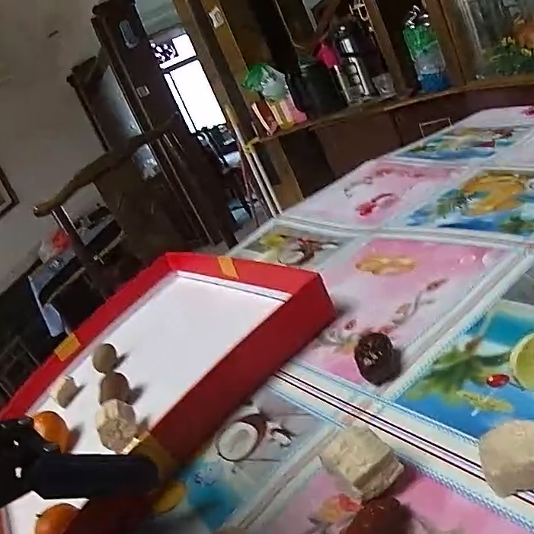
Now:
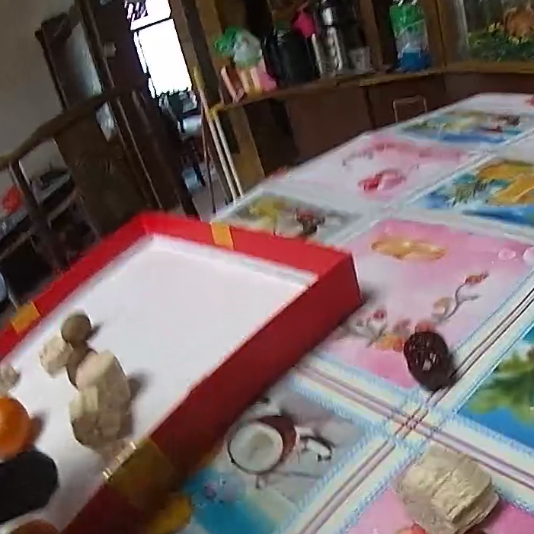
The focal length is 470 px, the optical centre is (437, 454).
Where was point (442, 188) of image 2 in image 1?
[427, 205]
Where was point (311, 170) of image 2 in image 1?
[318, 200]
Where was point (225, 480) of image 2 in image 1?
[211, 467]
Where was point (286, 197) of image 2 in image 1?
[293, 227]
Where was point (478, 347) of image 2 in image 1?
[425, 344]
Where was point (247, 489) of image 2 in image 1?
[225, 473]
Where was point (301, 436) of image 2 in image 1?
[270, 429]
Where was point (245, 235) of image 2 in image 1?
[248, 265]
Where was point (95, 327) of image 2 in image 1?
[123, 354]
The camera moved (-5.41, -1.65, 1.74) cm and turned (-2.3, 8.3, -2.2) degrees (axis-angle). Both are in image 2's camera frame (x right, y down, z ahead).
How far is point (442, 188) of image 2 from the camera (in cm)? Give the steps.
In image 1: (427, 205)
Lens distortion: too large to triangulate
Estimated depth ≈ 31.8 cm
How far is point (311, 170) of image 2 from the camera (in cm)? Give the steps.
In image 1: (318, 200)
Lens distortion: too large to triangulate
Estimated depth ≈ 37.1 cm
